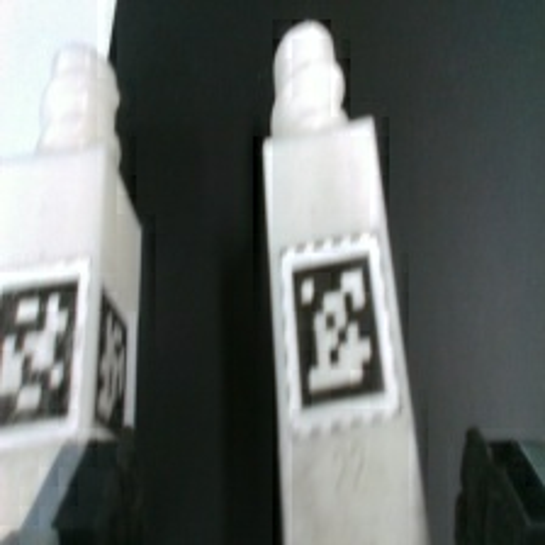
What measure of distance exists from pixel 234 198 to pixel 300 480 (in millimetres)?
69

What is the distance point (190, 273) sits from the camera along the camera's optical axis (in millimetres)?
131

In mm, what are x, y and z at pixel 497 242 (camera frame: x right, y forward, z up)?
(75, 131, 5)

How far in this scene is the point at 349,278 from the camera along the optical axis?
0.097 meters

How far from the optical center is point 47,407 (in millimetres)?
91

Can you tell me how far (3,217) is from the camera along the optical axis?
0.336ft

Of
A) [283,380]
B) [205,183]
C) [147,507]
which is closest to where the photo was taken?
[283,380]

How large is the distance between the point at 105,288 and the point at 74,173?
20 mm

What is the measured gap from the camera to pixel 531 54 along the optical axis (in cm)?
14.8

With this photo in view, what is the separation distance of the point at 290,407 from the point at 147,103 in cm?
9.5

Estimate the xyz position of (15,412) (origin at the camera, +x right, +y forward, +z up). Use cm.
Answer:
(-6.1, 9.0, -1.9)

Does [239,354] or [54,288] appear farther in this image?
[239,354]

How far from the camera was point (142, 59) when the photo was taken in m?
0.152

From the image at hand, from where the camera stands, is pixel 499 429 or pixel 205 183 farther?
pixel 205 183

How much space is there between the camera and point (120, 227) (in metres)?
0.115

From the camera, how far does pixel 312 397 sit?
0.090m

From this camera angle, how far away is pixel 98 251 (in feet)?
0.329

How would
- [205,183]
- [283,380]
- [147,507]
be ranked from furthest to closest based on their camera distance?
[205,183]
[147,507]
[283,380]

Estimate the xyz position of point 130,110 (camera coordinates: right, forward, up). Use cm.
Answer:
(-5.6, 14.7, 3.4)

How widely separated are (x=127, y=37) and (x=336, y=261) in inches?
4.23

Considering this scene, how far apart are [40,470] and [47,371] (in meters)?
0.013

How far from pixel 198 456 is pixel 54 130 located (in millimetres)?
70

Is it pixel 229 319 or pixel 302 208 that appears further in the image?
pixel 229 319
